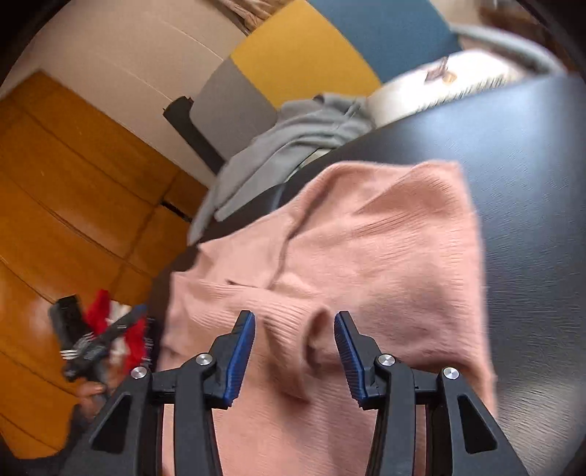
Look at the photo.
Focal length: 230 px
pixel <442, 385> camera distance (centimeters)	5.7
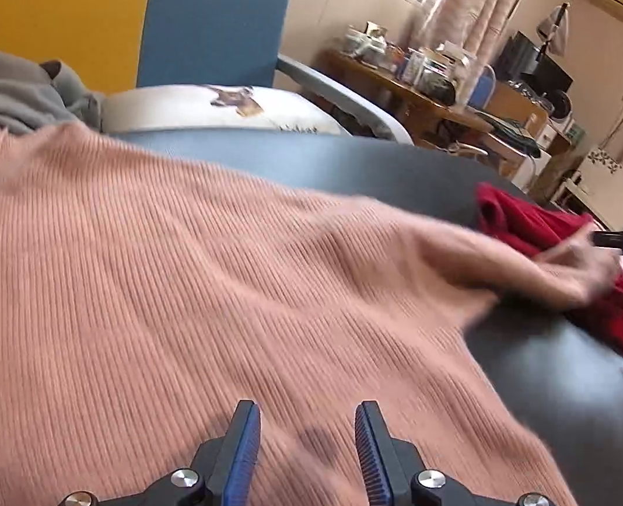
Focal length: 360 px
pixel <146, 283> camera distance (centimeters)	16.5
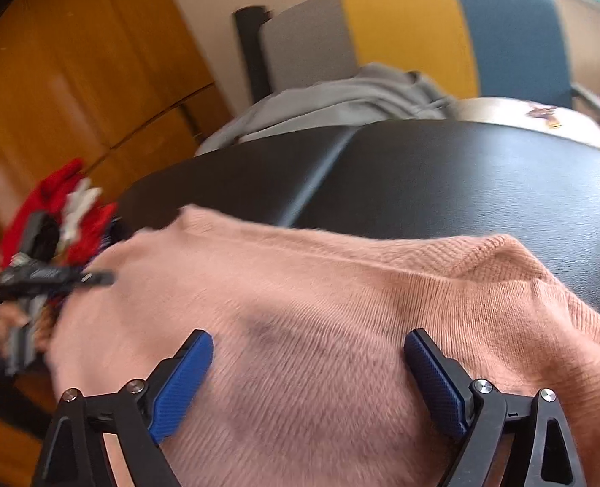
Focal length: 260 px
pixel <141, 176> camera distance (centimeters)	100.6
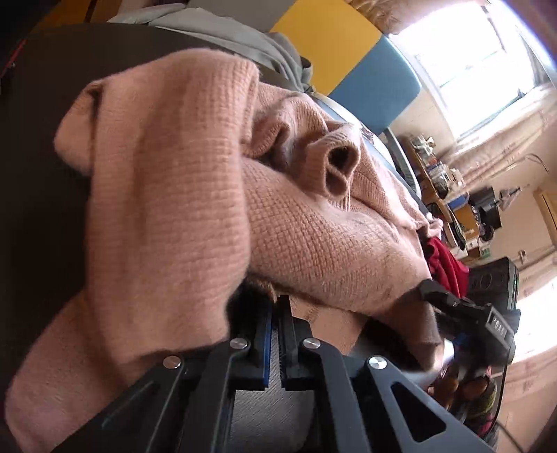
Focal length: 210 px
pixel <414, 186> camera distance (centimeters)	74.4
